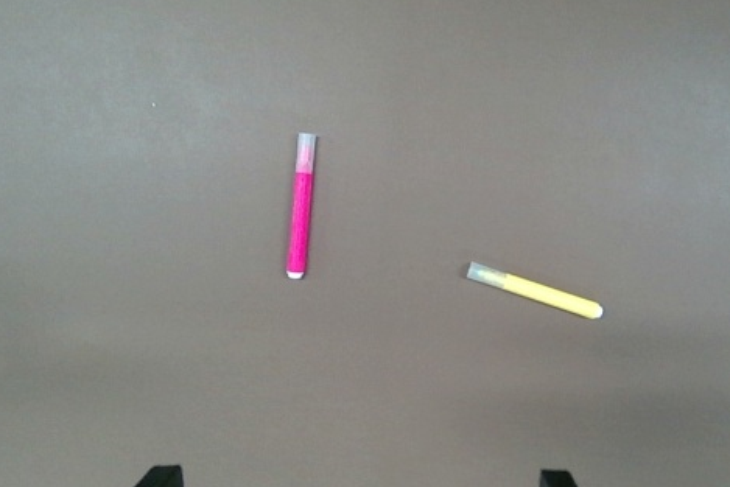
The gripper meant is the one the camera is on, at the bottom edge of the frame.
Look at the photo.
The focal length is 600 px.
How far is the magenta pen seen at (305, 139) from me, looking through this camera? Answer in a sentence. The magenta pen seen at (305, 139) sits about 54.6 cm away.
how far sideways is the magenta pen seen at (305, 139) from the tool tip
Tell me briefly. From here, 7.9 cm left.
Do I correct left or right to get aligned with the yellow pen seen at (483, 274)? Tell me briefly. Right, judging by the image.
Which direction, up or down in its own view, must the hand go to point right at the magenta pen seen at (305, 139)? Answer in a sentence. Shift up.
how far is the yellow pen seen at (483, 274) in front of gripper along the direction its pointing
Tell me briefly. 40.4 cm ahead.
